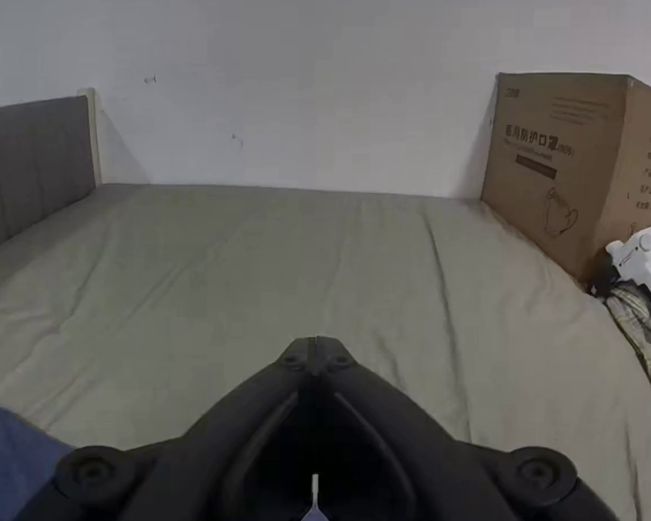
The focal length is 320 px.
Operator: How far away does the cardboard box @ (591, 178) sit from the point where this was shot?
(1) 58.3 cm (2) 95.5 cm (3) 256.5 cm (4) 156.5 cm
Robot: (1) 58.3 cm
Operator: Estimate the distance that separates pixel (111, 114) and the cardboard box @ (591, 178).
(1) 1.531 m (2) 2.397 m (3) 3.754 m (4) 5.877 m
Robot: (1) 1.531 m
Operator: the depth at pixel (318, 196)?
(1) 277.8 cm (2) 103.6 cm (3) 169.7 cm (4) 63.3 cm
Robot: (2) 103.6 cm
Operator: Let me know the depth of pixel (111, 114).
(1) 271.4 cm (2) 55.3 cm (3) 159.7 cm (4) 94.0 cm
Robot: (4) 94.0 cm
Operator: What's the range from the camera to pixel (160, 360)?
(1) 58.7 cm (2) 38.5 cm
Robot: (2) 38.5 cm
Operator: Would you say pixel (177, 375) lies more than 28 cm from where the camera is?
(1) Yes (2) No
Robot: (1) Yes
